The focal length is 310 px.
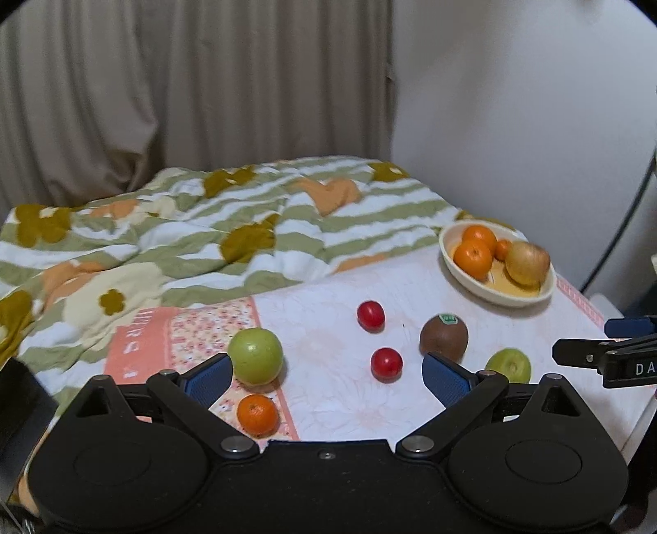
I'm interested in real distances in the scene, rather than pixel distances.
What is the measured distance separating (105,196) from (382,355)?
1334mm

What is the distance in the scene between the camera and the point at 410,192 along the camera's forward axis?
1.022 m

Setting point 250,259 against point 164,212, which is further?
point 164,212

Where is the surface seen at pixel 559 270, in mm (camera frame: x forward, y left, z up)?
(791, -750, 50)

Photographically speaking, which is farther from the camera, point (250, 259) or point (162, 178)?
point (162, 178)

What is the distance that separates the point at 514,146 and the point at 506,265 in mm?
684

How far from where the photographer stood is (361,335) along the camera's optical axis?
340 millimetres

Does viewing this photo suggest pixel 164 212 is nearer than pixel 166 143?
Yes

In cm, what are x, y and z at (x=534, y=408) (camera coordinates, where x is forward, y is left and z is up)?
(6.9, -5.9, -3.5)

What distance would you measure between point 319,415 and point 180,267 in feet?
1.887

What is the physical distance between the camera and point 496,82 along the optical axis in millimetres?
756

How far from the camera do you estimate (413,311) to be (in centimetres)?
36.9

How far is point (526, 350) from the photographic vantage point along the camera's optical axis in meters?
0.319

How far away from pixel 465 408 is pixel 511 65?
43.52 inches

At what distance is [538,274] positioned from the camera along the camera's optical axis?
1.202 feet

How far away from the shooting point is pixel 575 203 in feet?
2.206

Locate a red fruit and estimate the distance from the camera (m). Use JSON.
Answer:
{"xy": [386, 363], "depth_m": 0.287}

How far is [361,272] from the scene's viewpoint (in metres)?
0.429
